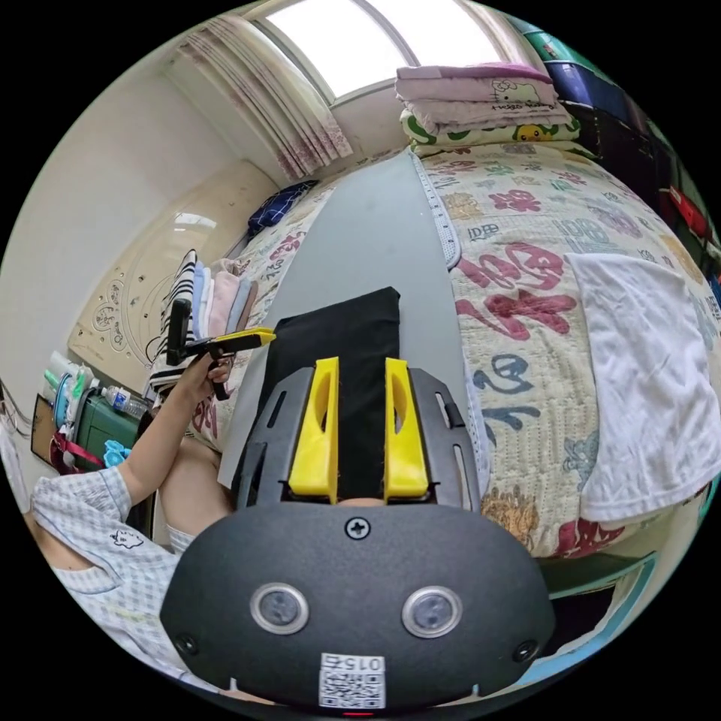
The picture puts the spot at pixel 303,274 at a depth of 49.2 cm.
The spot at pixel 481,306 has a depth from the camera of 26.3 cm.
From where the picture was taken, the spot at pixel 311,312 is about 35.8 cm away.
The range from the camera to the spot at pixel 288,366 is 32.0 cm.
Relative to the camera, the spot at pixel 361,490 sits at a depth of 20.4 cm.
Out of the spot at pixel 436,476 and the spot at pixel 509,393, closest to the camera is the spot at pixel 436,476.
